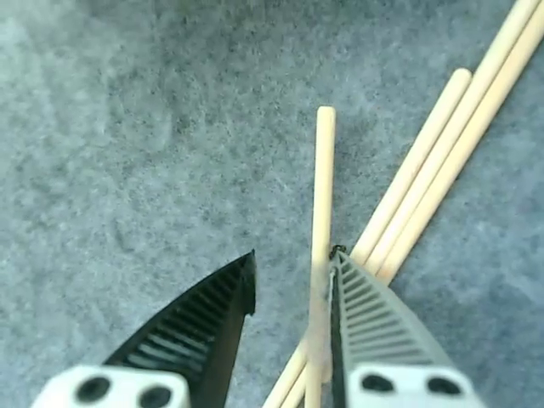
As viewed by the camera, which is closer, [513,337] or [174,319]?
[174,319]

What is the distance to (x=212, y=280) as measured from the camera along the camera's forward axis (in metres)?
0.114

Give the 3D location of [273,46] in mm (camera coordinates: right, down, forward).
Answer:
(0, -51, 125)

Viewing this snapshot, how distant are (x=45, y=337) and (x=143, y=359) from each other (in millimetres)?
101

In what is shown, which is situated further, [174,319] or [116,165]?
[116,165]

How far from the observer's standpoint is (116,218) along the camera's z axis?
144mm

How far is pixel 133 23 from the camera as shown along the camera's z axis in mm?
128

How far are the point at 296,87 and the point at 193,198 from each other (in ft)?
0.174

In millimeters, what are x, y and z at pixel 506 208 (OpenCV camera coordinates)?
(78, 2, 129)

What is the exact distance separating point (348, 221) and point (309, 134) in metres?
0.033

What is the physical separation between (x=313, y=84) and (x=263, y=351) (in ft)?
0.332

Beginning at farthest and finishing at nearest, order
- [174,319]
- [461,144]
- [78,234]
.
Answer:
[78,234], [461,144], [174,319]

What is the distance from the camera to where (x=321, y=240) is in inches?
5.35

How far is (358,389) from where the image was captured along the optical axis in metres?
0.073

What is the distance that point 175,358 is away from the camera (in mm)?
86

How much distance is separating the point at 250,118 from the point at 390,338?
0.081 metres

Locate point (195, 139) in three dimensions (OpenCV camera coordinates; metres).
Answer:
(-0.027, -0.022, 0.134)

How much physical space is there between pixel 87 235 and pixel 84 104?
0.048 m

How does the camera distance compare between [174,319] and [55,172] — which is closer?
[174,319]

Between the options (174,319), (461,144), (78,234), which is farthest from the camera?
(78,234)

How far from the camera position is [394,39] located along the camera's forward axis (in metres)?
0.121

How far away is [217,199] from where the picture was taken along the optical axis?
13.8 cm

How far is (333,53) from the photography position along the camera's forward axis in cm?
12.4
